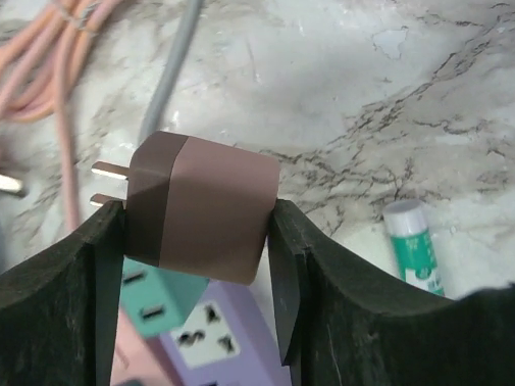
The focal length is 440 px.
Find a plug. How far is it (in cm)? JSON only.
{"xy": [200, 182], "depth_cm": 12.9}
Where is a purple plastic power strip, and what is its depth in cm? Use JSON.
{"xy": [221, 349], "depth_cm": 23.7}
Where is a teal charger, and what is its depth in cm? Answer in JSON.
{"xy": [161, 293], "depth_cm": 18.4}
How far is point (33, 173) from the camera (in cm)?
27.6
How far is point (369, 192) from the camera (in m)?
0.231
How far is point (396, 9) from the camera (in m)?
0.210
